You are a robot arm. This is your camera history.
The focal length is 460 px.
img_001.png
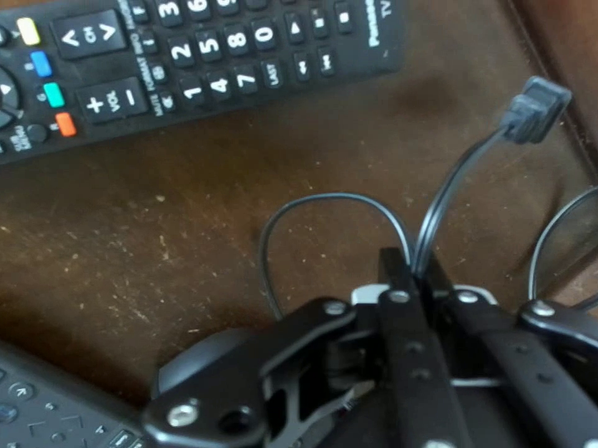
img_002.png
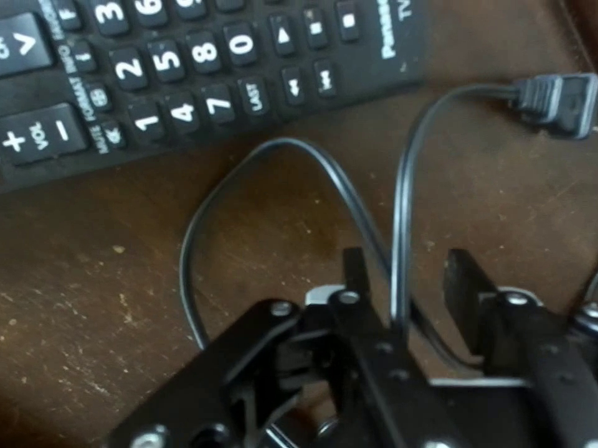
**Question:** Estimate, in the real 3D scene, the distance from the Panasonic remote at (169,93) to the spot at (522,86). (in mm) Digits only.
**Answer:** 126

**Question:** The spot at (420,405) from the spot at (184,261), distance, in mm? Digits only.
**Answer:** 118

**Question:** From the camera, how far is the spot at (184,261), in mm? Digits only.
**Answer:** 174

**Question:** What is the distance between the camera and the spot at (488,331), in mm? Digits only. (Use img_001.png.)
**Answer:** 102

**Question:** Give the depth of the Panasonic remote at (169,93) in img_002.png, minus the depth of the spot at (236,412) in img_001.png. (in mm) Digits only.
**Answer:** 45

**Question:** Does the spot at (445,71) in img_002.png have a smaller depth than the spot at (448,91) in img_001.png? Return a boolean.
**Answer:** true

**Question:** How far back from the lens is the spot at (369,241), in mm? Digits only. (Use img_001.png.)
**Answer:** 242

